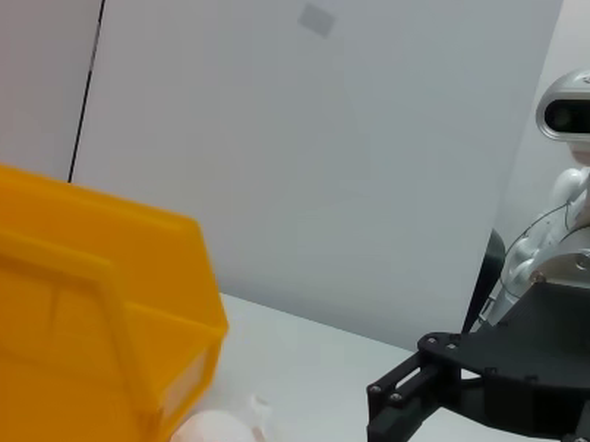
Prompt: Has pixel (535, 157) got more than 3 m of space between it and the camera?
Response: no

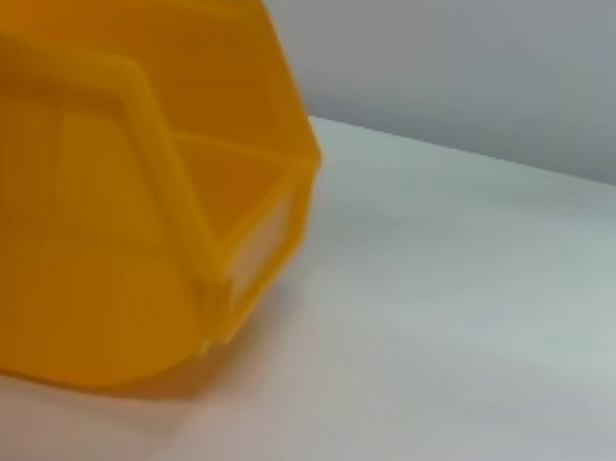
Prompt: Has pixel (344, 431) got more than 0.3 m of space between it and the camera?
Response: yes

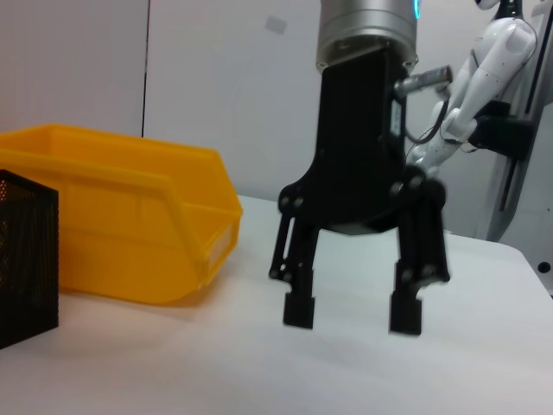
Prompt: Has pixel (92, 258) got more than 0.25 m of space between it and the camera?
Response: yes

